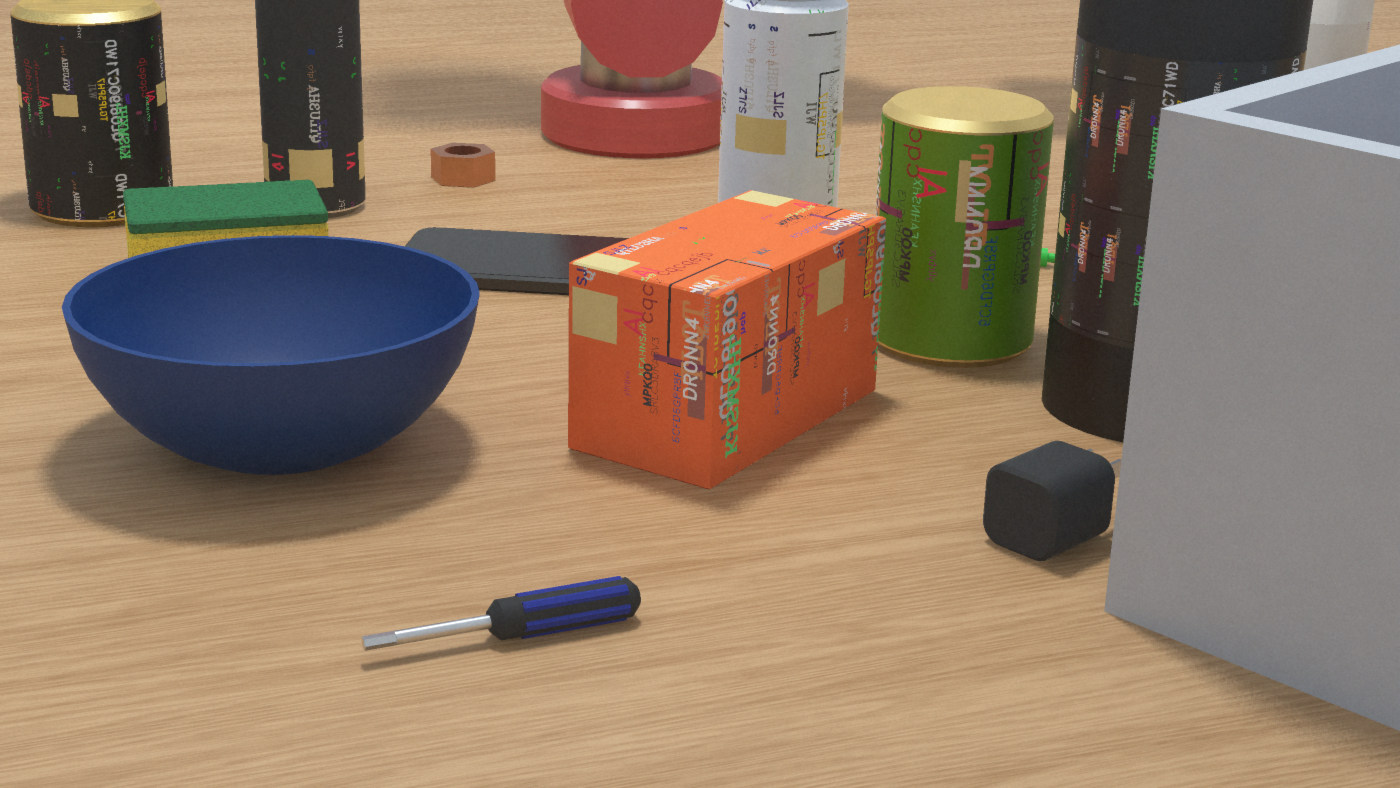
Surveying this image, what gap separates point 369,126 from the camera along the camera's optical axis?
1.257 meters

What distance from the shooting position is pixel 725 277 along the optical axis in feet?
2.448

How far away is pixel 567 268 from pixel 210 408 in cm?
29.7

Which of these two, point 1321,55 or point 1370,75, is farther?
point 1321,55

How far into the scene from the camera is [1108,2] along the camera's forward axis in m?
0.764

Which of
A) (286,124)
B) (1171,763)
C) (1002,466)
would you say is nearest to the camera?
(1171,763)

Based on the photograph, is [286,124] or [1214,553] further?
[286,124]

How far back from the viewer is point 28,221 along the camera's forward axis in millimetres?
1049

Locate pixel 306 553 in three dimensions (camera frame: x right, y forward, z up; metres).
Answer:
(-0.135, 0.695, -0.055)

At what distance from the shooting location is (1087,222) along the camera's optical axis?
795 millimetres

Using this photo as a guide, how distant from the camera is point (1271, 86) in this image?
0.644m

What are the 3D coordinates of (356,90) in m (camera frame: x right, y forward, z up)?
(-0.180, 1.056, 0.159)

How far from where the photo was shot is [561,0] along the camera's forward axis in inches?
65.86

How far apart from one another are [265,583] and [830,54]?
438 millimetres

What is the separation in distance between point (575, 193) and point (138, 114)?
0.240 meters

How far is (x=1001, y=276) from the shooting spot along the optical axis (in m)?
0.869

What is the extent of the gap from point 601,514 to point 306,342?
0.573 ft
